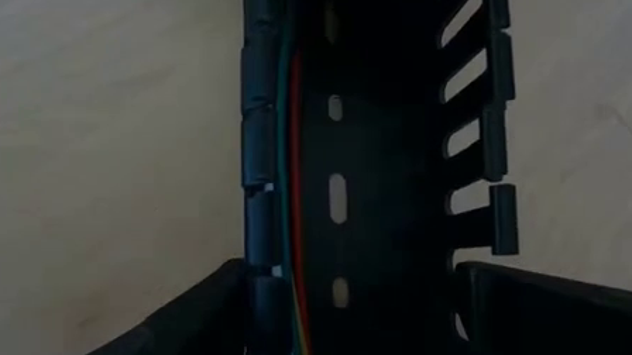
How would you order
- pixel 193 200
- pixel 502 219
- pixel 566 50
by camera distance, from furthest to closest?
1. pixel 566 50
2. pixel 193 200
3. pixel 502 219

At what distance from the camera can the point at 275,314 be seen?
0.263ft

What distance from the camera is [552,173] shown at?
13.1 centimetres

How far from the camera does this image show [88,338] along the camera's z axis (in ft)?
0.36

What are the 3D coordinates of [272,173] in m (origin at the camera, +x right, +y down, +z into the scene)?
(-0.008, -0.001, 0.084)

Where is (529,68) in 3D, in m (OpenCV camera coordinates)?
(0.063, -0.032, 0.137)

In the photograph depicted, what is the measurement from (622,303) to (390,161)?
0.196 ft

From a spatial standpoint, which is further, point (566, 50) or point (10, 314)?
point (566, 50)

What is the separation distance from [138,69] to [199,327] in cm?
8.2

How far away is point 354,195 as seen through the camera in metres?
0.11

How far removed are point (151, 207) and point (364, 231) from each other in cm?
5.4

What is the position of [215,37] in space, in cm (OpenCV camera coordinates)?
(-2.7, -3.8, 12.6)

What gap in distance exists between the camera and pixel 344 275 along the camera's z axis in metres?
0.11

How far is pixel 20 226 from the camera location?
4.36 inches

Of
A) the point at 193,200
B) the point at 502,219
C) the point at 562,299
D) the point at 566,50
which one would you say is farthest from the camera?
the point at 566,50

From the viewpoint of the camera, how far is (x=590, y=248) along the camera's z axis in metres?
0.13

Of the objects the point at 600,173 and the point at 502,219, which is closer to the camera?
the point at 502,219

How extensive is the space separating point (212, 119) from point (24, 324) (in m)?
0.07

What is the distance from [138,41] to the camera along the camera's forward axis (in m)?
0.12

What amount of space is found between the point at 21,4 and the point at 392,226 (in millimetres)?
110

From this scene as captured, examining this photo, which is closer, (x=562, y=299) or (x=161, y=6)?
(x=562, y=299)

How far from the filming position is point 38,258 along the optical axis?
110 mm
